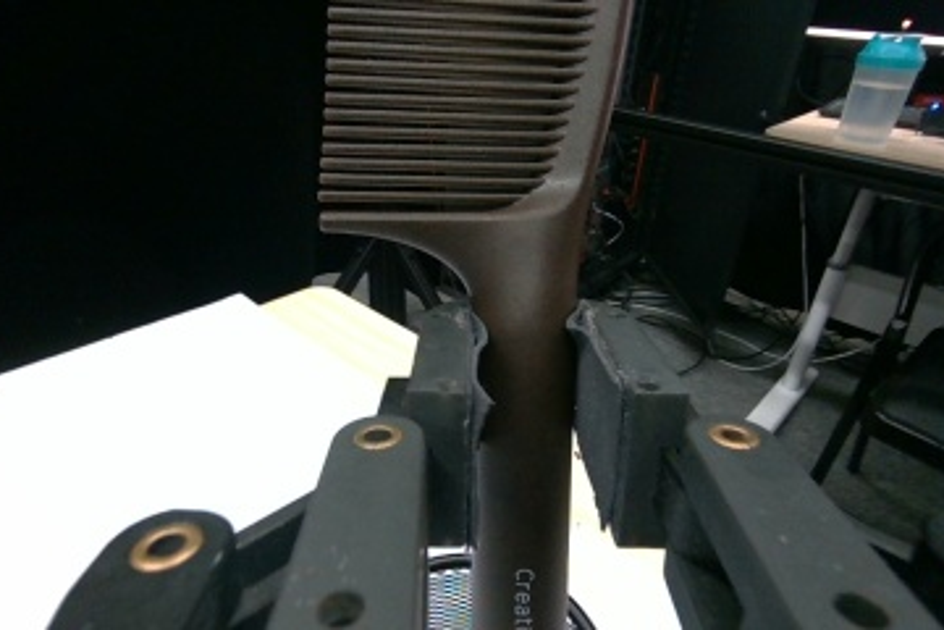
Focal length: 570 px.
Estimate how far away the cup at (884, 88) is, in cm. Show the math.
Actual size ≈ 8.6 cm
Edge pixels: (853, 74), (905, 98)
Apparent size = √((905 - 853)² + (98 - 74)²) = 57 px
Distance from the camera = focal length · actual size / apparent size = 570 · 8.6 / 57 = 86.0 cm
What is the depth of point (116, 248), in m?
0.673
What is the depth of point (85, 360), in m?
0.459
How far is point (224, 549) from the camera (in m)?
0.057
